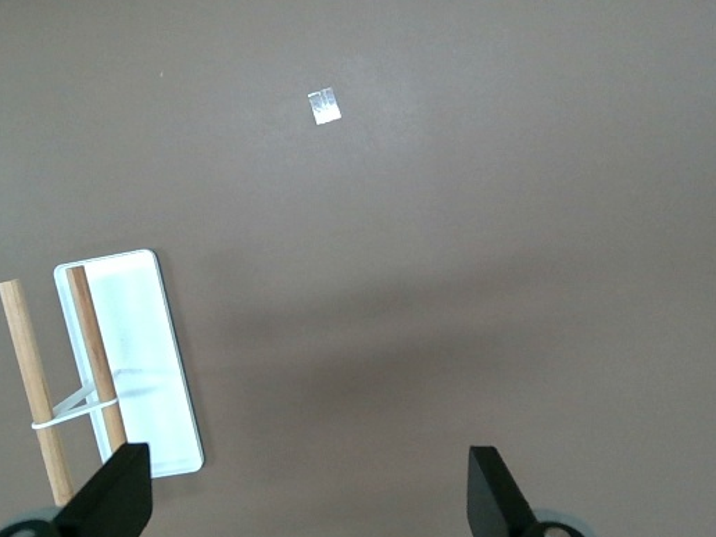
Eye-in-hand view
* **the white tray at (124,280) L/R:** left
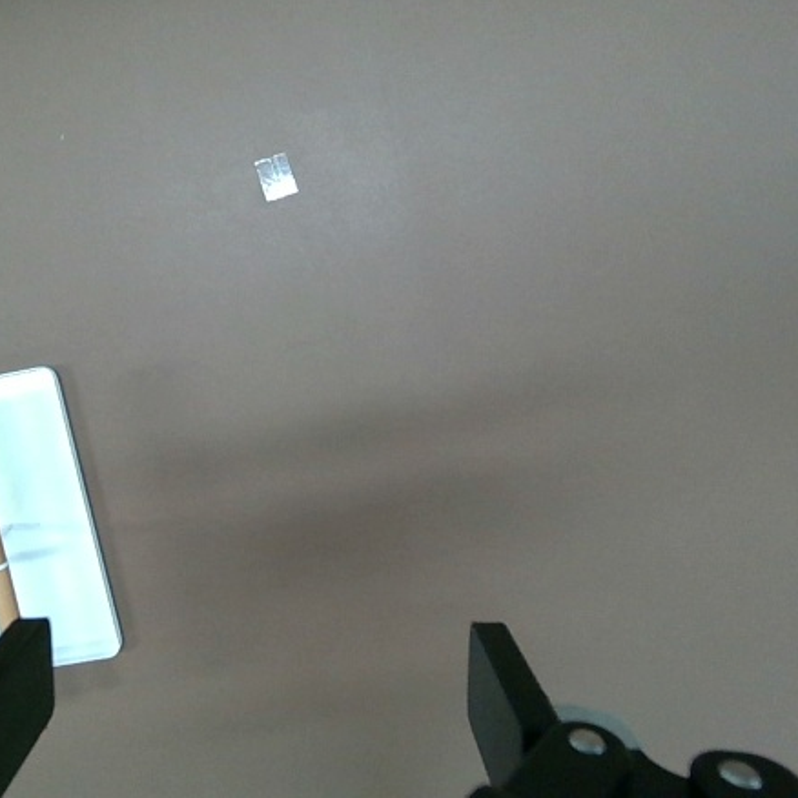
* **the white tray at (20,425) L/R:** left
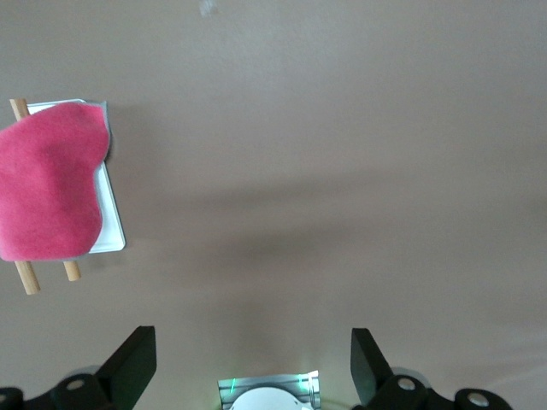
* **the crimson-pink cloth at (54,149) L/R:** left
